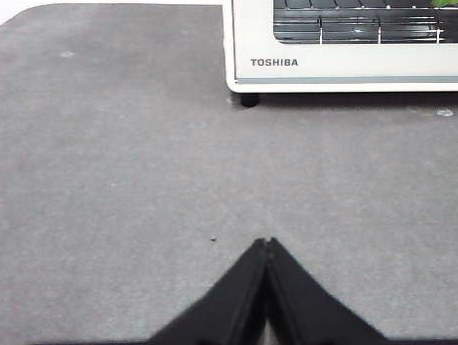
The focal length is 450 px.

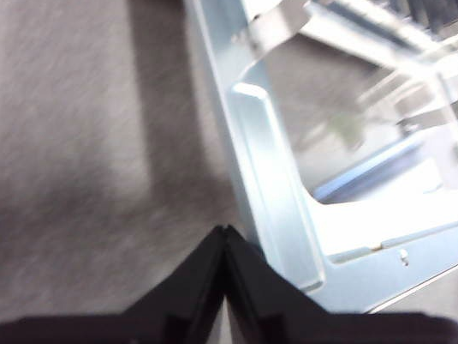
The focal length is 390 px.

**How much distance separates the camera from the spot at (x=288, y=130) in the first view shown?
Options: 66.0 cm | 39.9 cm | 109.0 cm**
39.9 cm

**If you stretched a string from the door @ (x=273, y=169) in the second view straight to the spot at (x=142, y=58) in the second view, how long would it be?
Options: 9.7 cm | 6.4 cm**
9.7 cm

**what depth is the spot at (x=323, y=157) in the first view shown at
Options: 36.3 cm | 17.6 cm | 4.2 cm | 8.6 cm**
36.3 cm

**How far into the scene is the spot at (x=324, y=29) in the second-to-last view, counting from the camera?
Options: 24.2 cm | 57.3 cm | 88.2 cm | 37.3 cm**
37.3 cm

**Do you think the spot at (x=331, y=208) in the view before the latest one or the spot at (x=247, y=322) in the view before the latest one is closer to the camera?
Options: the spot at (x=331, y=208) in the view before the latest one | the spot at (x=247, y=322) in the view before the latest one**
the spot at (x=247, y=322) in the view before the latest one

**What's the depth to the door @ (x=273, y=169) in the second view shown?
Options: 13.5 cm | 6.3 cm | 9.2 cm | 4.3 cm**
13.5 cm

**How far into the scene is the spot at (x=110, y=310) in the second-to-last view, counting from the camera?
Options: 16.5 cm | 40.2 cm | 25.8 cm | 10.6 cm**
25.8 cm

